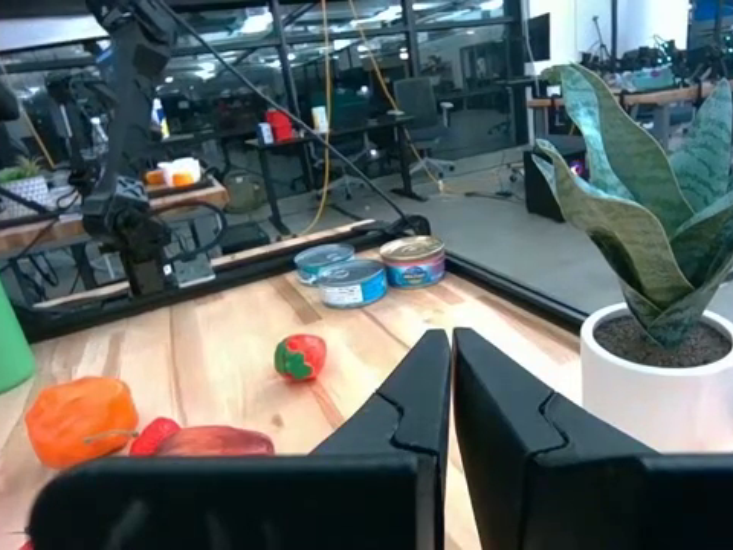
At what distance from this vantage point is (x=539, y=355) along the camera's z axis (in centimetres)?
43.8

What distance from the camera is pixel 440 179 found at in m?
5.519

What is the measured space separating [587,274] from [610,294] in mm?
279

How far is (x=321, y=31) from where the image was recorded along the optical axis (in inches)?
179.08

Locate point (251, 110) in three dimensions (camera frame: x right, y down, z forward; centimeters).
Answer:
(-102.8, -148.2, 458.9)

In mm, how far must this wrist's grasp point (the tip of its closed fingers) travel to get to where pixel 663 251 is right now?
182

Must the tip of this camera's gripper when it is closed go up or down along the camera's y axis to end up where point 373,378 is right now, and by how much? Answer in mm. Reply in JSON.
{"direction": "down", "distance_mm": 76}

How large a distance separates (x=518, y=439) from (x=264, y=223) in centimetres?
489.6

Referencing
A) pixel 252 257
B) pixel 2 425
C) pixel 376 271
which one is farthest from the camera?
pixel 252 257

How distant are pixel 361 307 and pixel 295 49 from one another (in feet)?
14.674

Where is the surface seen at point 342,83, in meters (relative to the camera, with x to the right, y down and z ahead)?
(-0.215, -1.826, 4.766)

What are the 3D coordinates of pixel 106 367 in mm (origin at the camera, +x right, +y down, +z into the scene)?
(-284, 101, 572)

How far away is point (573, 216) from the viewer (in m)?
0.234

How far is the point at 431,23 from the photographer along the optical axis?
4850 mm

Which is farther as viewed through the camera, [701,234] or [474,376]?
[701,234]

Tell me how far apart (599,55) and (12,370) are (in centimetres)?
487.3

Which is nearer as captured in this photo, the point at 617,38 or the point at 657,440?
the point at 657,440

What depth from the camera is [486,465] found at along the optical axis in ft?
0.248

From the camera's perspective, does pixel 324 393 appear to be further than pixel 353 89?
No

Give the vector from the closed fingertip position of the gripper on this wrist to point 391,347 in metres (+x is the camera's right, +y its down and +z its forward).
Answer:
(0.006, 0.055, 0.393)

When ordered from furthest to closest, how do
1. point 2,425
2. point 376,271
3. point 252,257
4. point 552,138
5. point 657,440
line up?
point 552,138, point 252,257, point 376,271, point 2,425, point 657,440

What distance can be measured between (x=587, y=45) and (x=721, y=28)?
1097 mm

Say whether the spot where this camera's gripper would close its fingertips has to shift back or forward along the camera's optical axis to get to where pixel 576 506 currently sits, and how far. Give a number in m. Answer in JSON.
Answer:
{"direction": "back", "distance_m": 0.063}

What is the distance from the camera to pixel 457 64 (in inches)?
197.60

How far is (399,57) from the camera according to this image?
4863 mm

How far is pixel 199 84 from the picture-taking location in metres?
4.454

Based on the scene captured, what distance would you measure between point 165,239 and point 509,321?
0.483m
